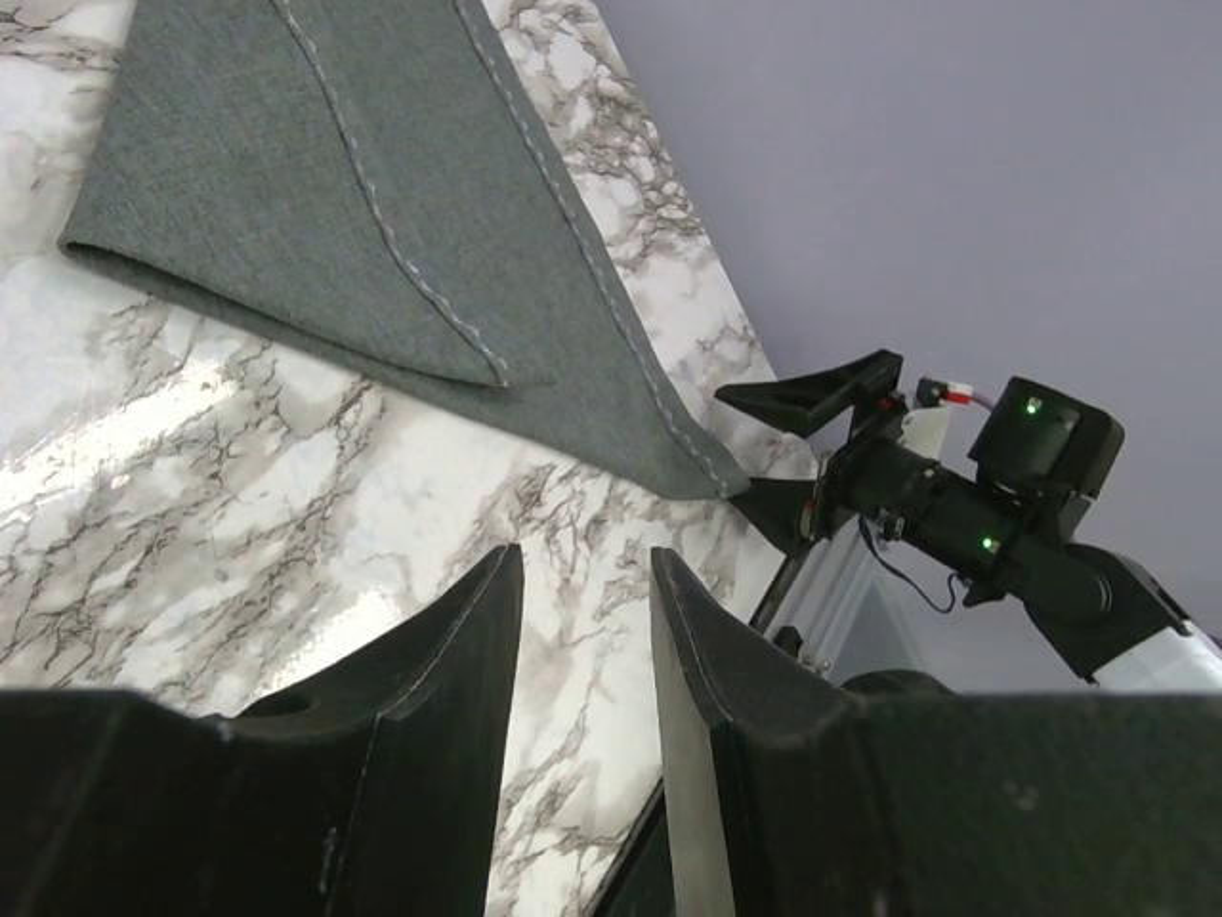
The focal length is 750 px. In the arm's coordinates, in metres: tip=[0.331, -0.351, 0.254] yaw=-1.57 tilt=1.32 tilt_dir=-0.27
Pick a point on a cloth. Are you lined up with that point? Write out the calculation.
Cloth: pixel (325, 176)
Where the gripper would land if it went straight down: (187, 643)
Offset right in the picture: about 0.017 m
Offset up in the picture: about 0.224 m
Picture right, in the arm's axes = (cos(yaw), sin(yaw)) = (cos(-1.57), sin(-1.57)) = (0.001, -1.000)
Picture up, in the arm's axes = (-sin(yaw), cos(yaw)) = (1.000, 0.001)
Move = offset right * picture right + offset up * picture up = 0.017 * (0.001, -1.000) + 0.224 * (1.000, 0.001) = (0.224, -0.017) m
Target = tip + move = (0.331, -0.351) + (0.224, -0.017) = (0.555, -0.368) m
Distance to move = sqrt(0.224^2 + (-0.017)^2) = 0.225 m
Lined up (within 0.02 m)? 0.225 >= 0.02, so no
